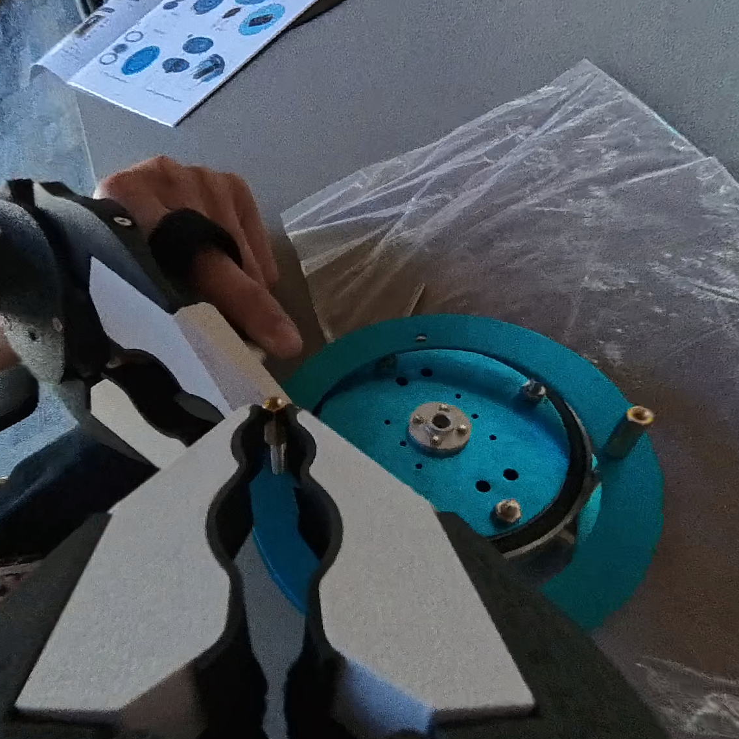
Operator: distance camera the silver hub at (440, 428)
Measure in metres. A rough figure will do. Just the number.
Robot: 0.16
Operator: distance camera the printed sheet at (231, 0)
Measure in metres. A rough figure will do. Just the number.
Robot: 0.52
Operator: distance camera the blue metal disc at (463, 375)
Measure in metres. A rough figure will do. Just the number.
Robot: 0.18
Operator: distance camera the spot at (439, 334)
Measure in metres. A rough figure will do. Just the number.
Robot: 0.19
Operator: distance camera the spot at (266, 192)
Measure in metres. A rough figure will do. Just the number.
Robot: 0.34
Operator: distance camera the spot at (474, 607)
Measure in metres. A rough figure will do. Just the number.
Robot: 0.08
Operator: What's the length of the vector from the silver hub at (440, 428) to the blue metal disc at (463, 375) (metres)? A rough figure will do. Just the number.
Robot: 0.03
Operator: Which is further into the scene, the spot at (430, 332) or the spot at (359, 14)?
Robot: spot at (359, 14)
